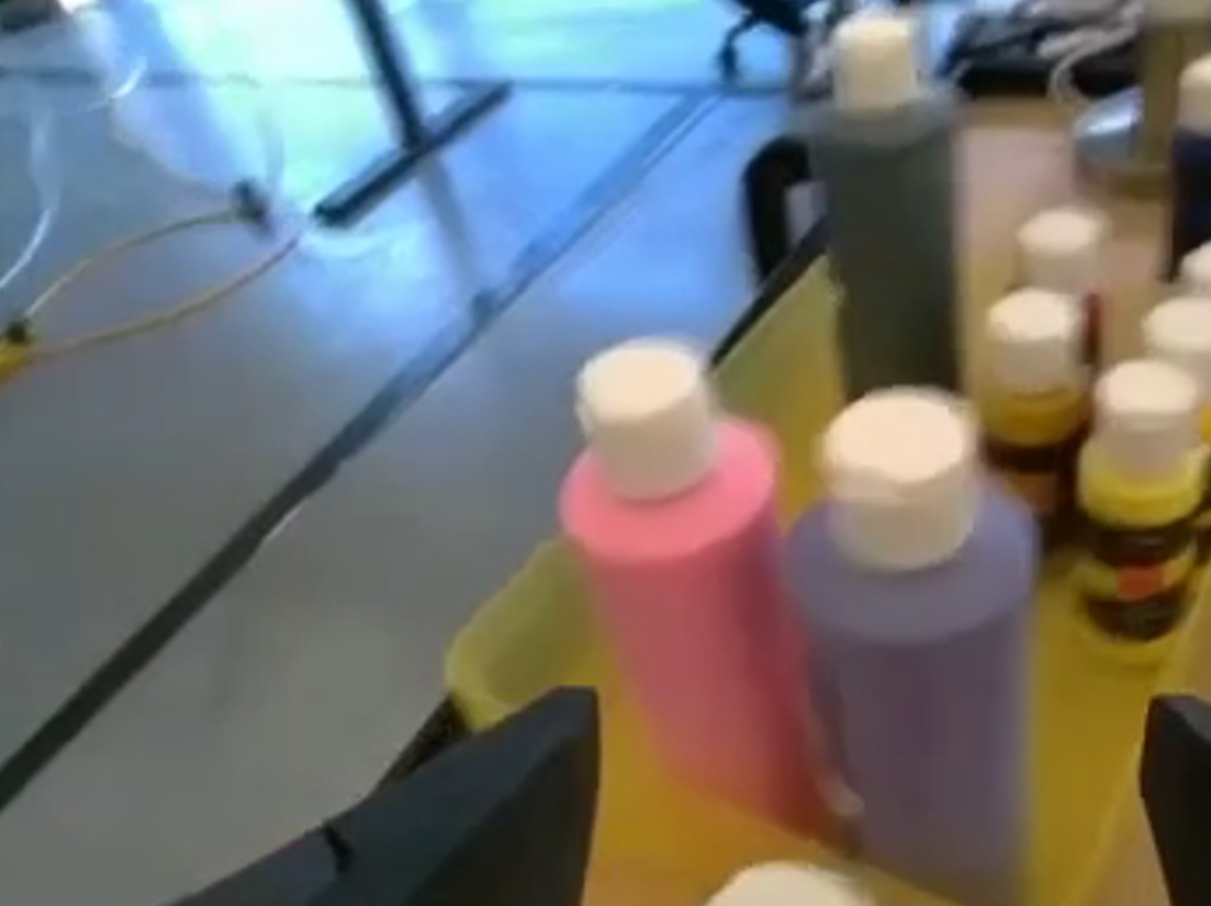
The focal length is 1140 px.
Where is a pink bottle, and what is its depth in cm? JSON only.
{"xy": [670, 480], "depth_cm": 23.7}
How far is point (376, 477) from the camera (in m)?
1.901
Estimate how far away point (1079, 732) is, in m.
0.349
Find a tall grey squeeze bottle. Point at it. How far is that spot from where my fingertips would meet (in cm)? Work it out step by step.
Where the fingertips would meet: at (868, 740), depth ~ 11.0 cm
Tall grey squeeze bottle: at (880, 131), depth ~ 36.0 cm
Ahead = object depth - fingertip depth = 36.0 - 11.0 = 25.0 cm
Right of the fingertips ~ 2.7 cm
Down from the fingertips ~ -15.0 cm
Total distance = sqrt(ahead**2 + right**2 + down**2) = sqrt(25.0**2 + 2.7**2 + (-15.0)**2) = 29.3 cm
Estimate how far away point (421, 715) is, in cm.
150.2
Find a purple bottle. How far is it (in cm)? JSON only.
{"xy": [911, 554], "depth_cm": 20.9}
